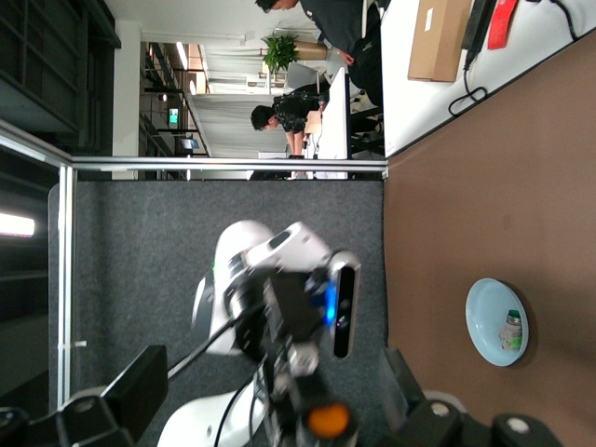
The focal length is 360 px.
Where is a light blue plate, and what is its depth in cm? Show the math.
Location: (489, 302)
Endpoints: (483, 280), (511, 364)
Size in the image = sqrt((511 - 483)^2 + (364 - 280)^2) = 89 px
Physical size ≈ 17.7 cm
Depth = focal length * physical size / size in the image = 360 * 17.7 / 89 = 71.6 cm
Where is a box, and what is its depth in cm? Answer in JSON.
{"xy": [441, 20], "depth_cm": 87.8}
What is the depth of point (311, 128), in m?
2.63
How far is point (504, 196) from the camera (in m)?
0.76
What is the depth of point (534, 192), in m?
0.68
